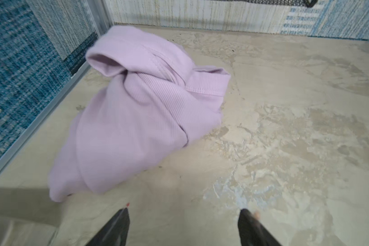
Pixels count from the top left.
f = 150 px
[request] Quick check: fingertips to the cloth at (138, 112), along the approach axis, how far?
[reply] 6.4 centimetres
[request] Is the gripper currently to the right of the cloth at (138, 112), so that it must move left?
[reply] yes
